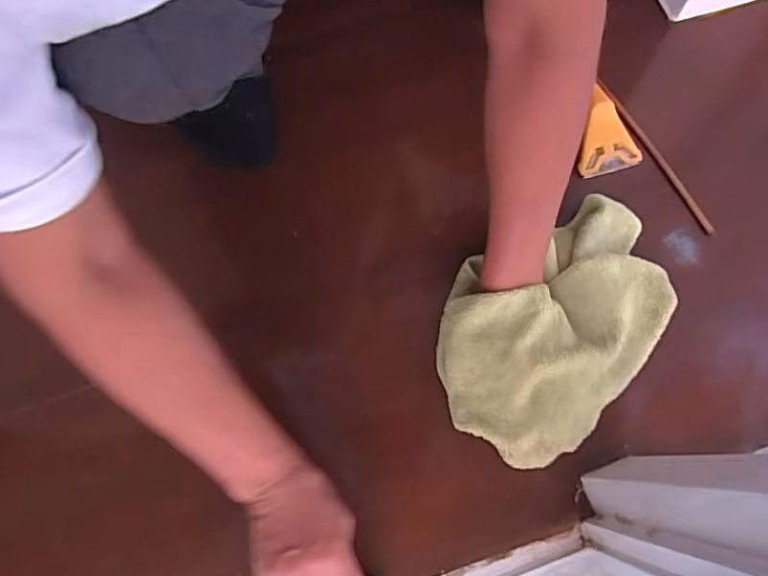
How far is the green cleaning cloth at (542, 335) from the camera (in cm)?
46.3
